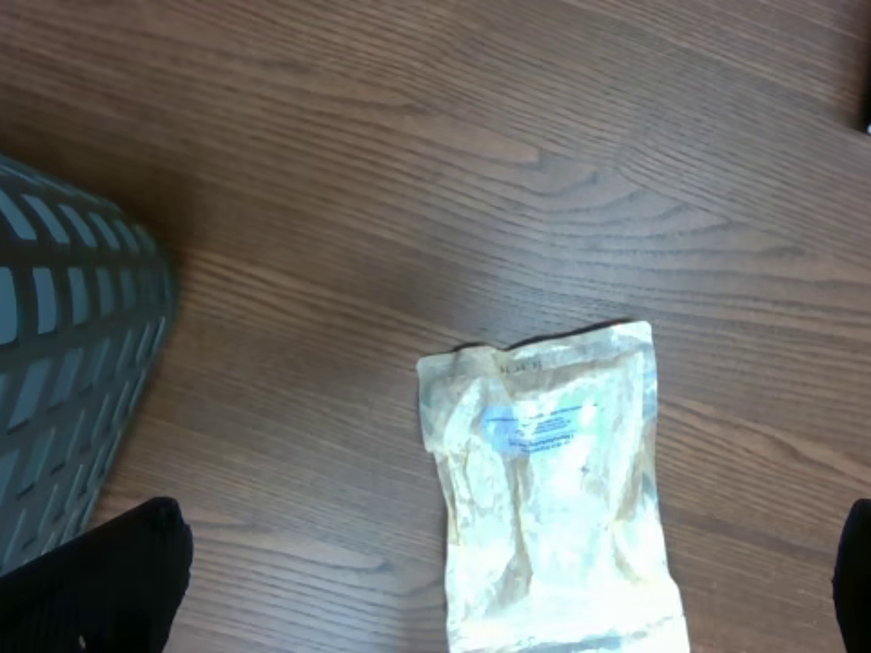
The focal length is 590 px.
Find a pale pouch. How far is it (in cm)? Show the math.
Pixel: (539, 410)
Edges: (448, 512), (656, 487)
Span in the image = √((656 - 448)² + (512 - 487)²) = 209 px
True span ≈ 13.6 cm
Depth = focal length · true span / span in the image = 590 · 13.6 / 209 = 38.4 cm
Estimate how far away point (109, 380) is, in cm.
26.9
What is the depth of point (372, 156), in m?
0.358
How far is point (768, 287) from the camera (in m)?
0.389
